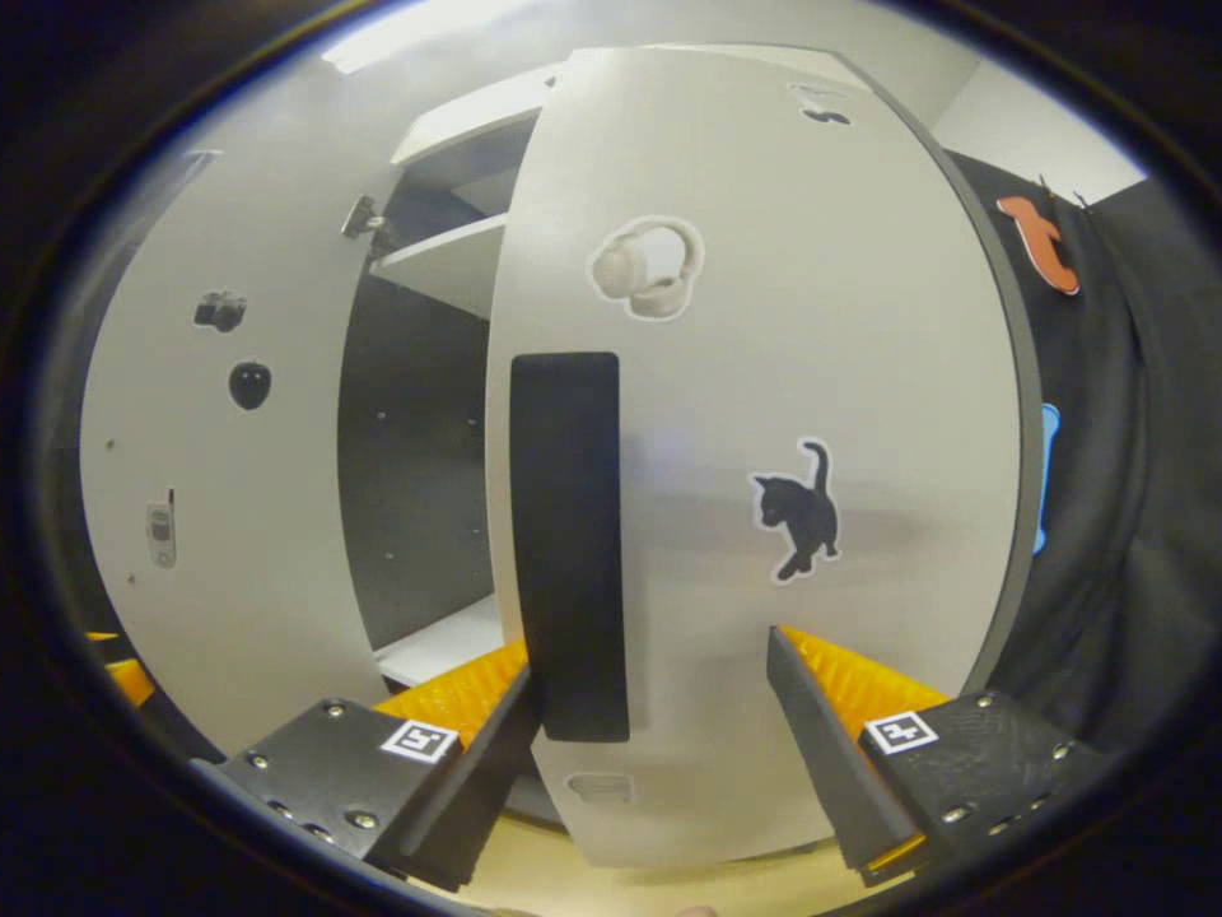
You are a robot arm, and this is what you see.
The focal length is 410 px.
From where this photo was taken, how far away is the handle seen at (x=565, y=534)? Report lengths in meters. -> 0.113 m
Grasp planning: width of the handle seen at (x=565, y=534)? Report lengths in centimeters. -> 3.1 cm
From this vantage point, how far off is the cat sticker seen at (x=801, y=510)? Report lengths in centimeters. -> 14.6 cm
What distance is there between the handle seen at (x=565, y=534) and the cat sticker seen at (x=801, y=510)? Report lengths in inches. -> 3.4 in
